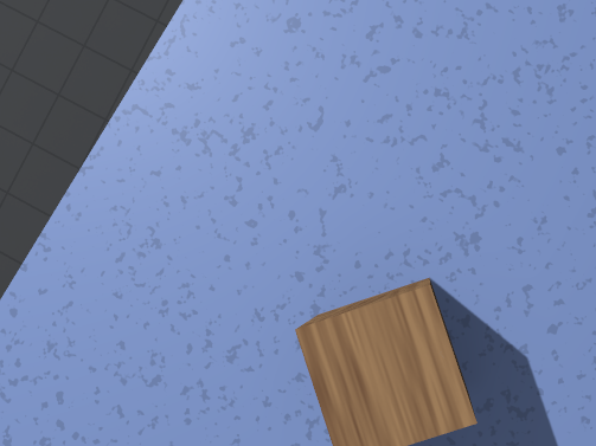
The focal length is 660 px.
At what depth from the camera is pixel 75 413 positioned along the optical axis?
0.927ft

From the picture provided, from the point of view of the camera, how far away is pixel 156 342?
0.277 metres

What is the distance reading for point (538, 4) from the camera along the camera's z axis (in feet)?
0.827

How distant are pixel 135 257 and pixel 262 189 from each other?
5.9 centimetres

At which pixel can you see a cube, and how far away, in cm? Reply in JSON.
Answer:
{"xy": [385, 373], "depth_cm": 21.3}

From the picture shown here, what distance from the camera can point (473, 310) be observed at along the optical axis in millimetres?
253

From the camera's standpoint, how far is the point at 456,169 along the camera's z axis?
256 millimetres

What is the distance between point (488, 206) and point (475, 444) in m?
0.093

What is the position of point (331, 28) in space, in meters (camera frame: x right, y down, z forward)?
(0.013, -0.078, 0.268)

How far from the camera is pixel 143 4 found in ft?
0.929

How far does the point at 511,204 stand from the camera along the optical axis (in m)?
0.252

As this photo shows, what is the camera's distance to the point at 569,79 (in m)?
0.249

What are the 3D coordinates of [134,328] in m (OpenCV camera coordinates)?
(-0.065, 0.043, 0.279)
